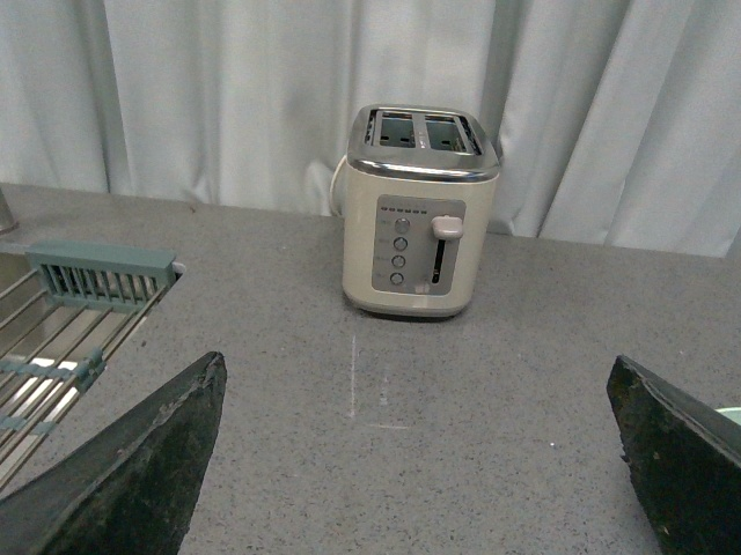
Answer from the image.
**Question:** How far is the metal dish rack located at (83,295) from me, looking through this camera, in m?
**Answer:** ~0.630 meters

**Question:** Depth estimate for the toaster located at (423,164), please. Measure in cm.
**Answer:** ~42.5 centimeters

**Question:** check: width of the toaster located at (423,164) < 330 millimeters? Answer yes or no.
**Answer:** Yes

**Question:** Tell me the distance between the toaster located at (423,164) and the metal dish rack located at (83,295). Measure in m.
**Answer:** ~0.503 meters

